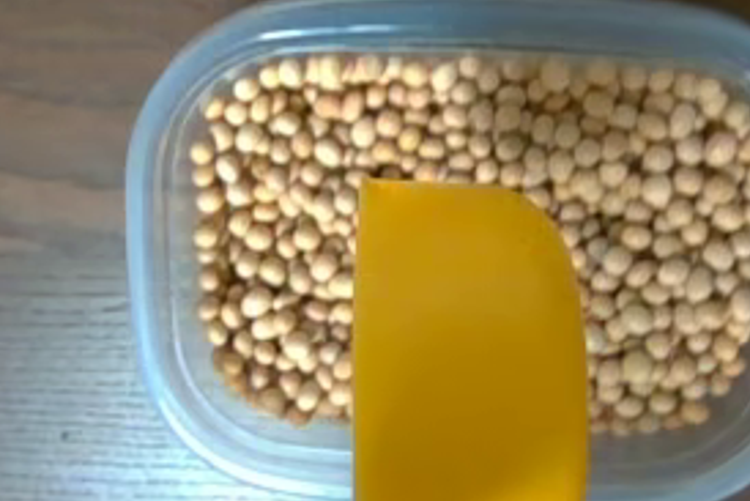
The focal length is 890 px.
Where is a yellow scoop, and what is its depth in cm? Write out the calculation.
Location: (469, 360)
Opposite edges: (354, 395), (584, 395)
Size in the image = 584 - 354 = 230 px
True size: about 3.0 cm
Distance from the camera = focal length * true size / size in the image = 890 * 3.0 / 230 = 11.6 cm
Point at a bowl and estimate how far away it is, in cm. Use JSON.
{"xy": [669, 472], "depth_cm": 21.6}
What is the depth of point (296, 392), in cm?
22.9
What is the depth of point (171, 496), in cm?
31.1
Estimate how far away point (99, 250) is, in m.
0.28
